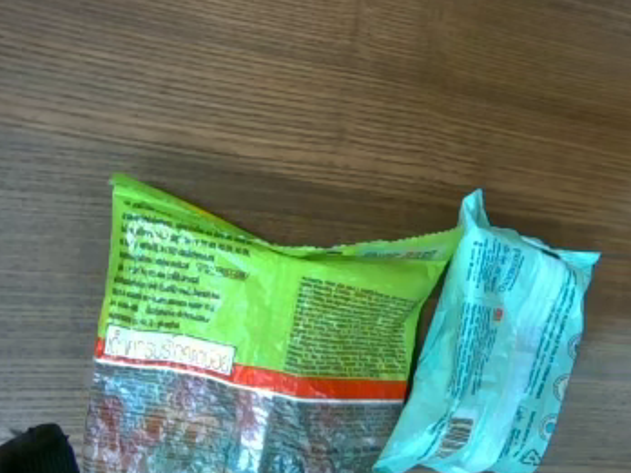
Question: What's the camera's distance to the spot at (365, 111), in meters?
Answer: 0.267 m

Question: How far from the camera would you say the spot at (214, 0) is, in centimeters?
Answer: 25.5 cm

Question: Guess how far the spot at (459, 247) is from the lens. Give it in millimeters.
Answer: 243 mm

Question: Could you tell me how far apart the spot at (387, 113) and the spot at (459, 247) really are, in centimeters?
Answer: 7.2 cm

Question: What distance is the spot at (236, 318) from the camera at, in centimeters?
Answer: 23.2 cm

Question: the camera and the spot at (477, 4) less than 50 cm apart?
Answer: yes

